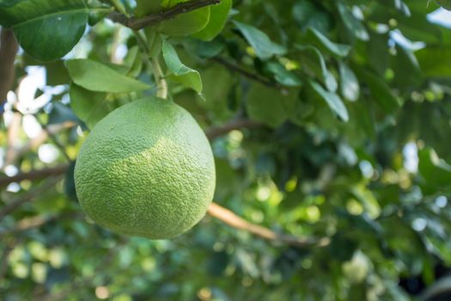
Find out if the fruit stem seen at [154, 67] is farther than 67 inches from the camera
Write 1 for yes and 0 for no.
0
From the camera, how far is the spot at pixel [171, 193], in inches?
31.6 inches
Could you estimate how far the green leaf seen at [101, 77] is from the camera, in inches?
35.1 inches
Is the green pomelo more than 20 inches from where the picture was taken? Write 1 for yes and 0 for no.
1
